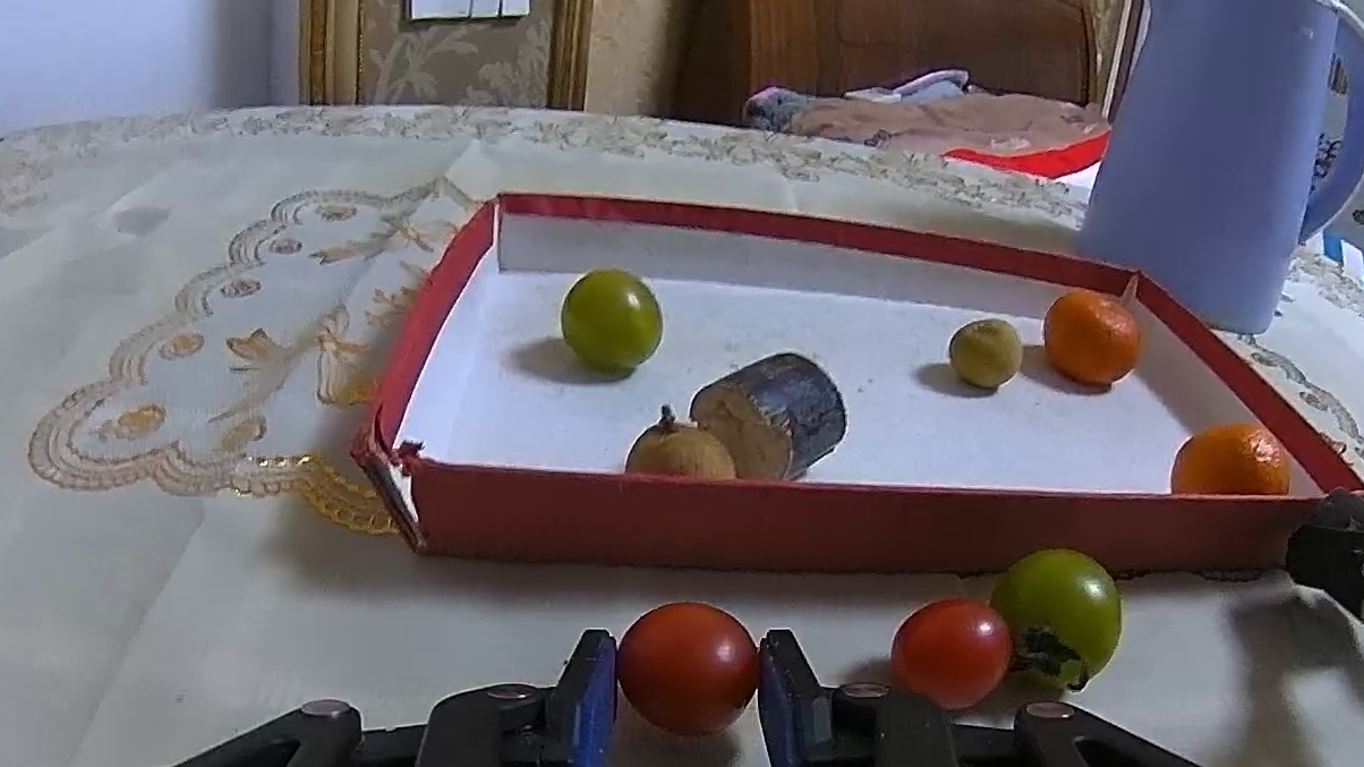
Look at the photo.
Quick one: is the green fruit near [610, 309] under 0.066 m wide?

Yep.

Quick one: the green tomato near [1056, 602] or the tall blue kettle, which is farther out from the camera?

The tall blue kettle.

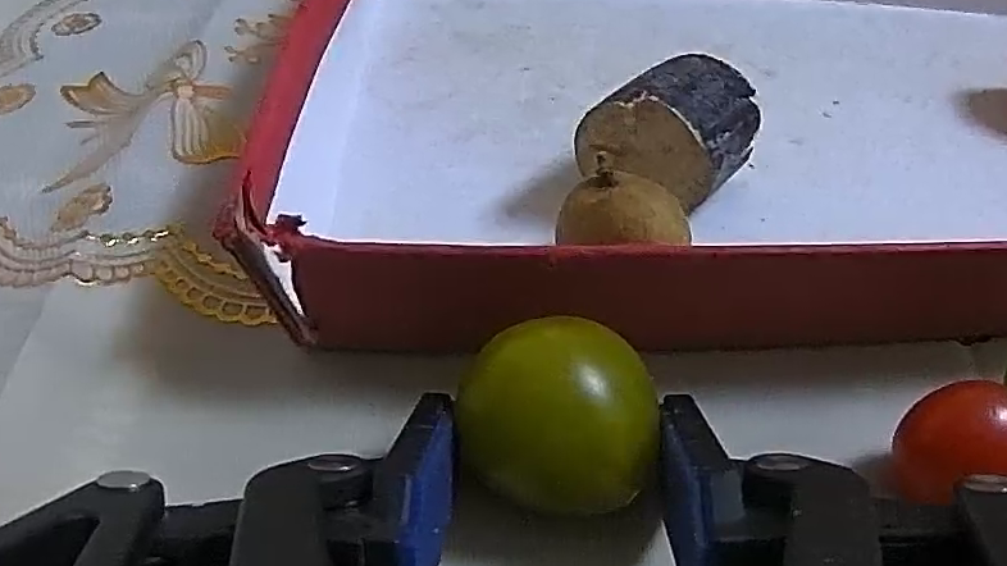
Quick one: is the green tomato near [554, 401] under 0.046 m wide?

Yep.

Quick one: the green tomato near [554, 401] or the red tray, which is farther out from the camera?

The red tray.

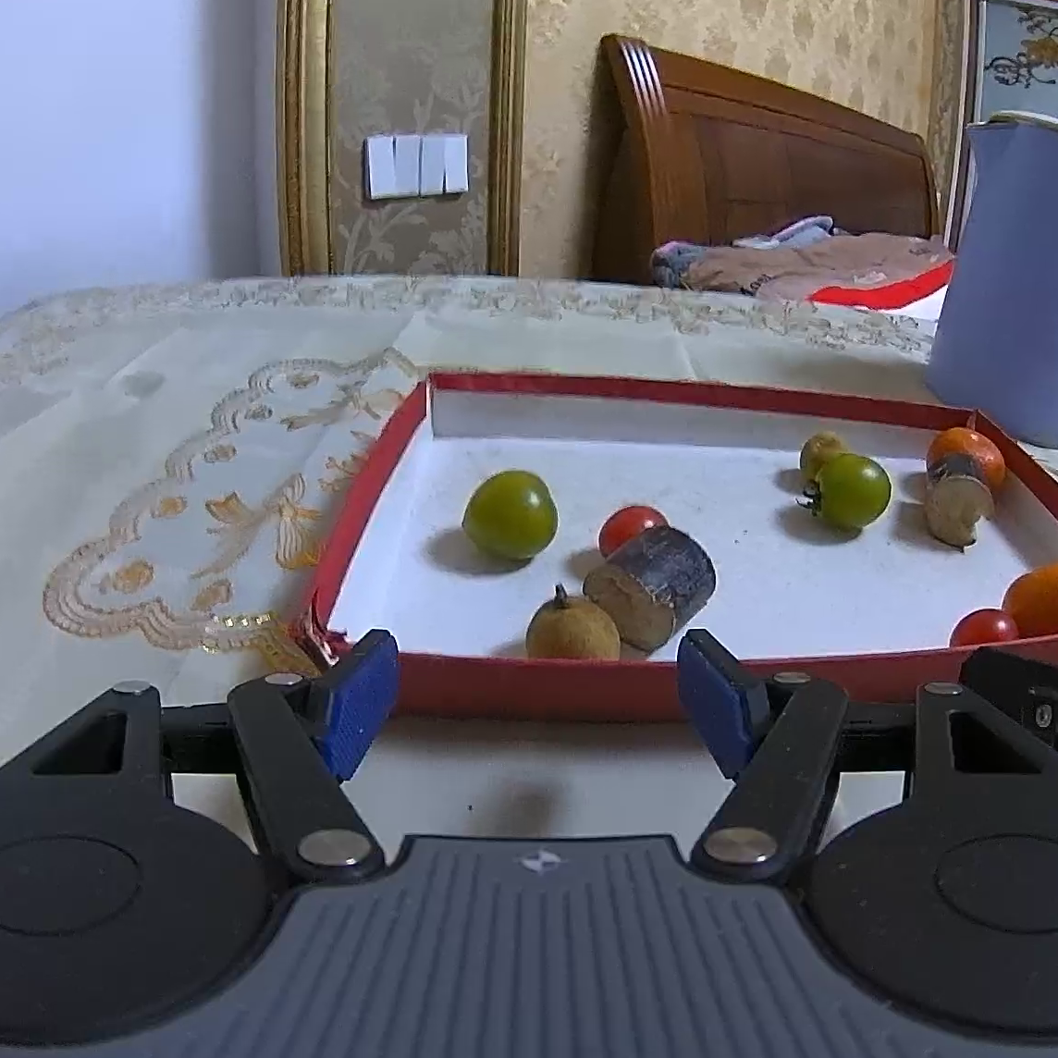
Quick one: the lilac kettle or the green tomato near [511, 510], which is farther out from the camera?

The lilac kettle.

